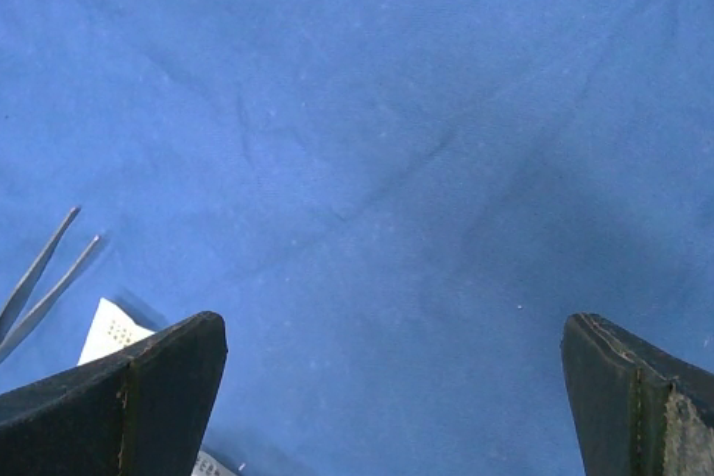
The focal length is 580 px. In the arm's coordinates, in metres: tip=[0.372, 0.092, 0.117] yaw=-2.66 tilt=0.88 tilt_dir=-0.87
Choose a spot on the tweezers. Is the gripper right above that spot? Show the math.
Tweezers: at (5, 336)
Where the gripper would land: (456, 292)
Offset right in the picture ≈ -0.235 m
Offset up in the picture ≈ -0.028 m
Picture right, in the arm's axes = (cos(yaw), sin(yaw)) = (cos(-2.66), sin(-2.66)) = (-0.886, -0.463)
Picture up, in the arm's axes = (-sin(yaw), cos(yaw)) = (0.463, -0.886)
Move = offset right × picture right + offset up × picture up = -0.235 × (-0.886, -0.463) + (-0.028) × (0.463, -0.886) = (0.195, 0.134) m
Goal = tip + move = (0.372, 0.092) + (0.195, 0.134) = (0.567, 0.226) m
Length of the move = √(0.195² + 0.134²) = 0.237 m
Lined up (within 0.02 m)? 0.237 ≥ 0.02, so no
